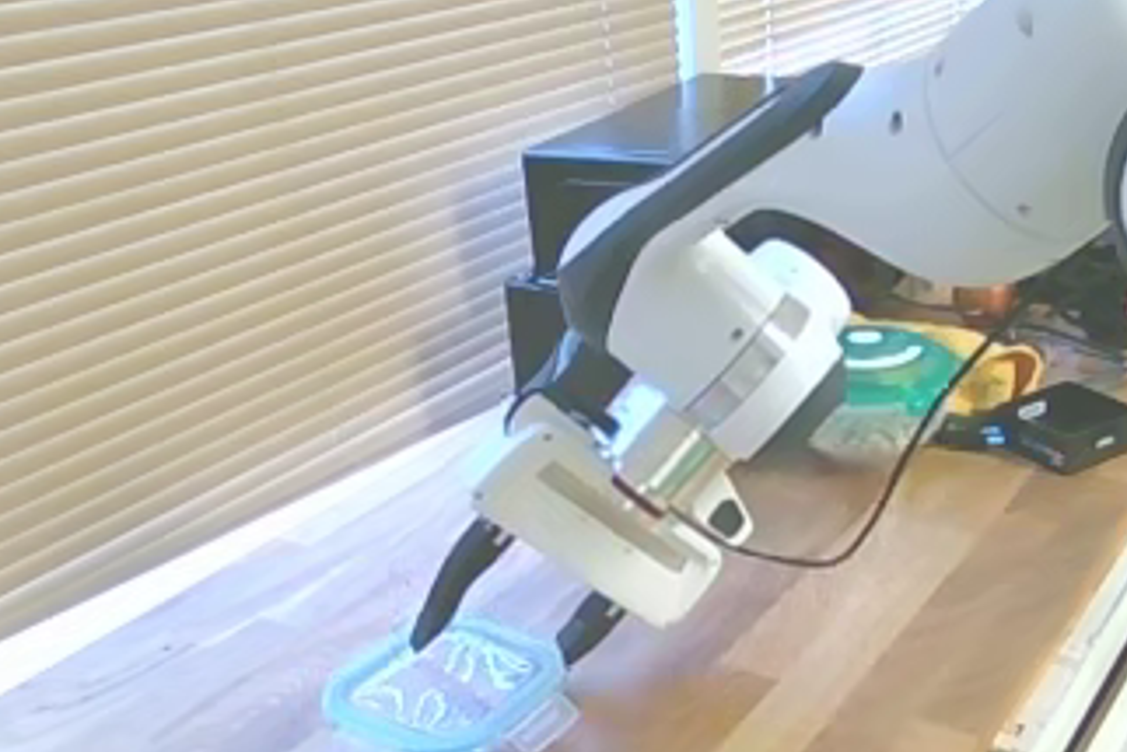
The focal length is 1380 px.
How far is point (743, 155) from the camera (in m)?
0.660
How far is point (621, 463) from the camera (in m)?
0.867
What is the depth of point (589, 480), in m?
0.875
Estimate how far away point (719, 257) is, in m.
0.775
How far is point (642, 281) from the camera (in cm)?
74.9
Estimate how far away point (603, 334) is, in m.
0.774
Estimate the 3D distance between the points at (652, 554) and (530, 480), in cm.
11.1
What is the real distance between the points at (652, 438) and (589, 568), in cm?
10.2
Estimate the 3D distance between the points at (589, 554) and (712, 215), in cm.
28.4
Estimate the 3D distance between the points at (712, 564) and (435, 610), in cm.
18.7
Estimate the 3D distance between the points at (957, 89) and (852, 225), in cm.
8.2
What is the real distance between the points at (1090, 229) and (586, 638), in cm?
47.2
